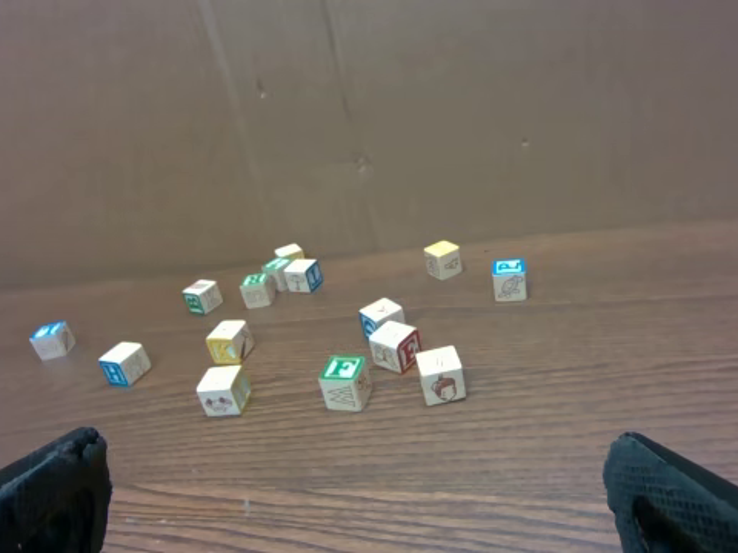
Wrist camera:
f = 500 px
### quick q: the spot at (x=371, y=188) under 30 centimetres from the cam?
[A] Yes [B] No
B

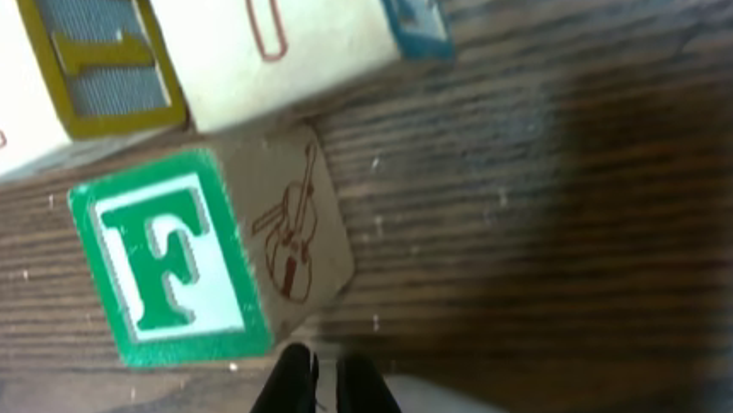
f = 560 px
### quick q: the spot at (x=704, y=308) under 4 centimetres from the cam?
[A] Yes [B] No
B

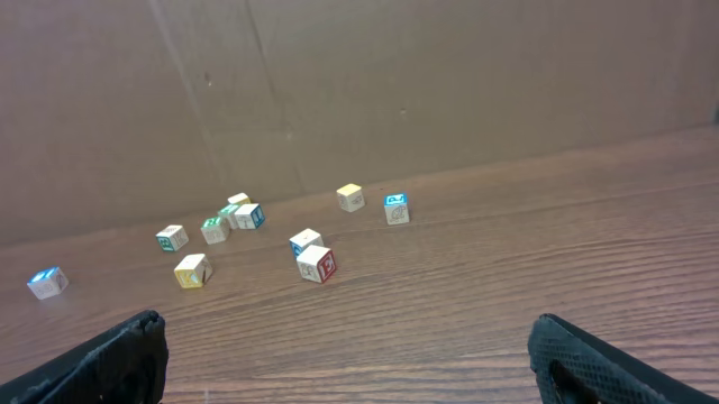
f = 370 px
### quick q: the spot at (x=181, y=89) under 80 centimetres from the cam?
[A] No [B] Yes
B

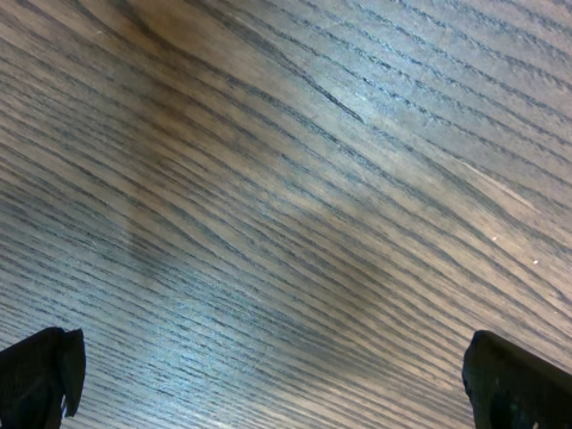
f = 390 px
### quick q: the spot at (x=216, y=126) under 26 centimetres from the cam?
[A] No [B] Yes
B

